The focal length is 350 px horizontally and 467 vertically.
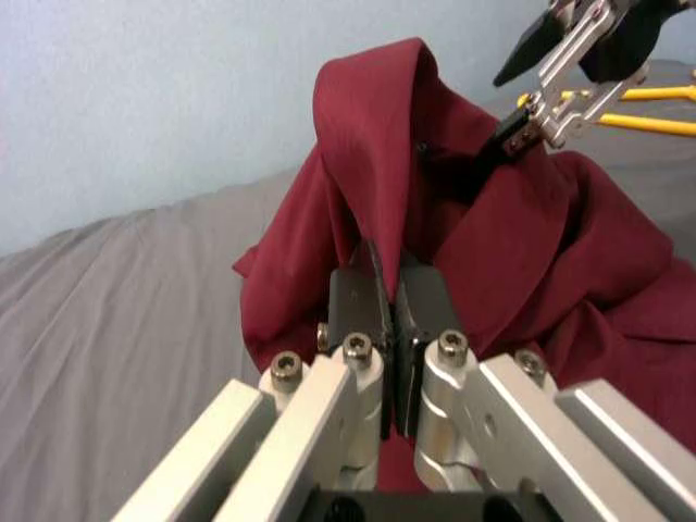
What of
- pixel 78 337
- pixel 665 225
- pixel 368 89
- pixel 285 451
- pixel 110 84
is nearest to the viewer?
pixel 285 451

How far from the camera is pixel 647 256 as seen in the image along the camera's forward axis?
0.872 ft

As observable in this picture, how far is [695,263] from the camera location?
0.285 metres

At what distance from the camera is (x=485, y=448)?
7.8 centimetres

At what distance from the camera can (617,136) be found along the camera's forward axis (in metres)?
0.436

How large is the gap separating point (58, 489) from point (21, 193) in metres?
0.578

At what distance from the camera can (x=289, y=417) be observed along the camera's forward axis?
69 mm

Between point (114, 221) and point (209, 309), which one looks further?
point (114, 221)

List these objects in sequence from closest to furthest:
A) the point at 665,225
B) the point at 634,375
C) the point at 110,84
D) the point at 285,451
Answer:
the point at 285,451 < the point at 634,375 < the point at 665,225 < the point at 110,84

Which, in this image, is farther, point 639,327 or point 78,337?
point 78,337

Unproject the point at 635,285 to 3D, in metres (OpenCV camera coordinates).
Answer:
(0.220, 0.013, 0.265)

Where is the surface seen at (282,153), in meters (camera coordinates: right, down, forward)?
(-0.119, -0.156, 0.674)

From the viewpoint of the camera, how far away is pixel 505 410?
0.071 meters

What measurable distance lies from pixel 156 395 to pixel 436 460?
1.044 ft

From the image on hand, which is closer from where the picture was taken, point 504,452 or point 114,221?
point 504,452

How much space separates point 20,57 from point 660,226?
0.895 metres

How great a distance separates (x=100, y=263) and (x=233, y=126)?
0.909ft

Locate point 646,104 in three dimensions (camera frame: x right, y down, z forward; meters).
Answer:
(0.412, -0.161, 0.477)

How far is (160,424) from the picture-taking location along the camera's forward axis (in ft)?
1.024

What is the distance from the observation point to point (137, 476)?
0.286m

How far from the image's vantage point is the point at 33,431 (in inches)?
13.11

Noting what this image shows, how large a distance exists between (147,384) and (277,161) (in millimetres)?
414

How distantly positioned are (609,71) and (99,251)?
0.651 meters
